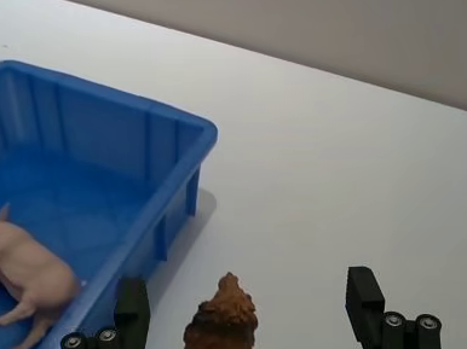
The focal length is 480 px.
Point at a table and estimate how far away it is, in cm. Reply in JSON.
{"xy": [393, 188], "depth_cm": 40.6}
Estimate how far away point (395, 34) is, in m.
0.509
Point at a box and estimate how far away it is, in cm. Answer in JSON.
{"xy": [165, 122], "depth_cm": 33.0}
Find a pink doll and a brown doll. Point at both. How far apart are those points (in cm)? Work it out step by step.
Pink doll: pixel (19, 271), depth ≈ 26.6 cm
Brown doll: pixel (218, 338), depth ≈ 21.7 cm
Difference in the image plane ≈ 11.5 cm
Depth difference = 26.6 - 21.7 = 4.9 cm
Straight-line distance = sqrt(difference in the image plane^2 + depth difference^2) = sqrt(11.5^2 + 4.9^2) = 12.5 cm
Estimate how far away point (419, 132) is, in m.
0.477
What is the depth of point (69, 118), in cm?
36.0
